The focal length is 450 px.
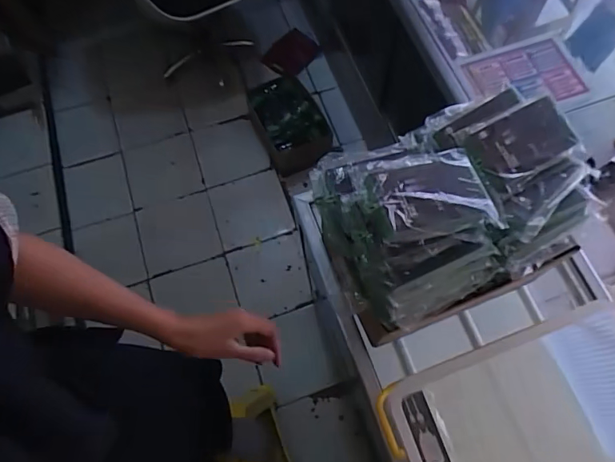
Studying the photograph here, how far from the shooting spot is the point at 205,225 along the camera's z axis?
178.9 centimetres

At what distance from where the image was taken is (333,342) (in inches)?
66.62

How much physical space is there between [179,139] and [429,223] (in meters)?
1.520

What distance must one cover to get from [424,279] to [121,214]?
1500 millimetres

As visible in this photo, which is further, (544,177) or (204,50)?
(204,50)

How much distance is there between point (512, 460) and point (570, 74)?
88.7 cm

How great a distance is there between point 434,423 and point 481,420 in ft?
0.614

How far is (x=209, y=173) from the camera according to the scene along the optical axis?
1825mm

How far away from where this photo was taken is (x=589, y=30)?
1741mm

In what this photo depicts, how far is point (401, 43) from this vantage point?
1.718 m

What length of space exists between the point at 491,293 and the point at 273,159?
1212 millimetres

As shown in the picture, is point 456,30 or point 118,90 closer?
point 456,30

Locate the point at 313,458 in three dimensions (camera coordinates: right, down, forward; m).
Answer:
(0.022, 0.749, 1.522)

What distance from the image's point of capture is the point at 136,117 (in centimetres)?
188.3

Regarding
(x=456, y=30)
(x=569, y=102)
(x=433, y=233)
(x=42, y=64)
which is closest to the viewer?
(x=433, y=233)

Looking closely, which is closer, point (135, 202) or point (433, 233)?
point (433, 233)

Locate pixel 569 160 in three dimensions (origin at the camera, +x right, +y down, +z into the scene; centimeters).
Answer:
(38.9, -10.5, 65.0)

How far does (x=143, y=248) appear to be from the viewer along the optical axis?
1.769 meters

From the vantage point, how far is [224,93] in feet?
6.329

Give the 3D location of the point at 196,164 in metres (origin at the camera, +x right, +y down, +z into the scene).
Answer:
(-0.449, -0.271, 1.843)

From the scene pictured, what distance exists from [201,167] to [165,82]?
40.2 cm

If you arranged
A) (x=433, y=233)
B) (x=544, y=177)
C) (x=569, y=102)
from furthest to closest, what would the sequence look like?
1. (x=569, y=102)
2. (x=544, y=177)
3. (x=433, y=233)

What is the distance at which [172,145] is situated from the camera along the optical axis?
1.871 metres
